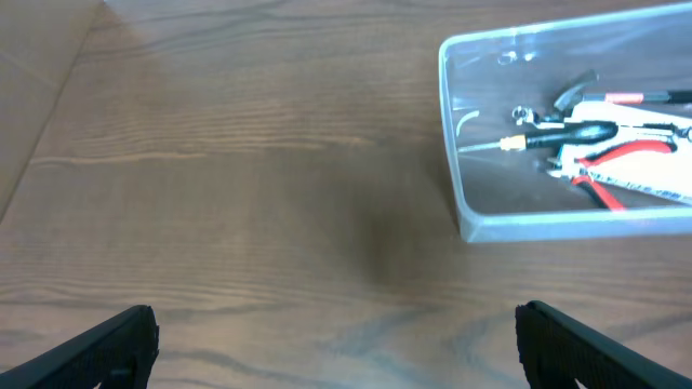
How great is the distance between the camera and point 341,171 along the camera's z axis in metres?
0.404

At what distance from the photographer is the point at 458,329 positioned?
31.6 cm

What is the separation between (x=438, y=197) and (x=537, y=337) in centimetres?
29.1

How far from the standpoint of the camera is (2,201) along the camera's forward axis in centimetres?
47.8

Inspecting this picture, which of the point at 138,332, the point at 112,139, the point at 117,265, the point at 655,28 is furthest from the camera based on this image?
the point at 112,139

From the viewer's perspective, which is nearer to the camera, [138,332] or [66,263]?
[138,332]

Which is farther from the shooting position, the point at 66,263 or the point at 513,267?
the point at 66,263

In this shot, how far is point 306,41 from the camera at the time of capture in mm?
500

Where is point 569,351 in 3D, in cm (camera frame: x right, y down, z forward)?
(4.7, 3.3, 7.4)

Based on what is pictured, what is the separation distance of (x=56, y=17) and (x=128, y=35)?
3.98 inches

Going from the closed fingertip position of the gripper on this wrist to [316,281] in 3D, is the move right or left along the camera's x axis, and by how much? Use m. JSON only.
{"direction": "left", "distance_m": 0.032}

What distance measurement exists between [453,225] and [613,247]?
14.3cm

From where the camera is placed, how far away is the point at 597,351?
67mm

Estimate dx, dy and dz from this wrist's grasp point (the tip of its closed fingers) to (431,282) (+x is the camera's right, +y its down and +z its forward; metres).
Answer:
(0.081, 0.050, 0.241)

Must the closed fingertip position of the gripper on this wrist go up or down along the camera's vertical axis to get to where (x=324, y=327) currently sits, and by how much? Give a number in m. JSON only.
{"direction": "down", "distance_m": 0.095}

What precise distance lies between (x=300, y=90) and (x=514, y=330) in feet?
1.208

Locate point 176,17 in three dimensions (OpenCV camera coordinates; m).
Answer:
(-0.288, -0.296, 0.582)

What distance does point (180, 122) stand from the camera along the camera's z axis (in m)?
0.482

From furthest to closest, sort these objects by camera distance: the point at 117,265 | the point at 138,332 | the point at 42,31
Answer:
the point at 42,31
the point at 117,265
the point at 138,332

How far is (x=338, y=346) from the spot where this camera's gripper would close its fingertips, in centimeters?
25.8

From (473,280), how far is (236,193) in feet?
0.911

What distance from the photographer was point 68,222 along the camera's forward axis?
44.8 centimetres

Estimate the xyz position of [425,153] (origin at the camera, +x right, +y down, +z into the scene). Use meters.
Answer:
(0.086, -0.046, 0.393)

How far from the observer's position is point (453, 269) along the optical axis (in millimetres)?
338

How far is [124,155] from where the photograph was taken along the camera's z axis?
0.477 meters

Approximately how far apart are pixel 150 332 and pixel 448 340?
0.916ft

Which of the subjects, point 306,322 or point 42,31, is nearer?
point 306,322
